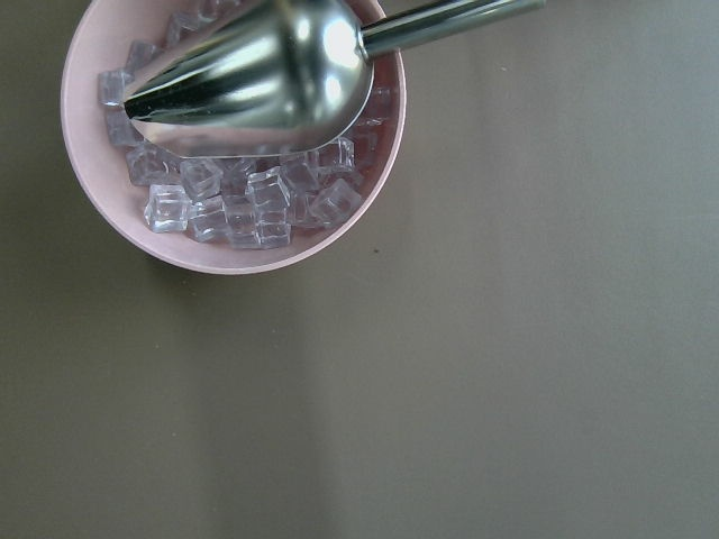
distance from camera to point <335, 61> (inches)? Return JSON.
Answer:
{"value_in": 11.0}
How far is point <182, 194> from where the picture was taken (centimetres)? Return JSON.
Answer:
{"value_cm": 33.2}
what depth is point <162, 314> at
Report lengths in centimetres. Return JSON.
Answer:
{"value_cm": 39.7}
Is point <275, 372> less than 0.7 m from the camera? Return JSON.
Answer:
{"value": true}
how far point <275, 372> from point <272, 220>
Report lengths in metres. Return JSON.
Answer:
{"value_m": 0.123}
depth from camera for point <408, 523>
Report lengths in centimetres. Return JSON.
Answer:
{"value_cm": 39.2}
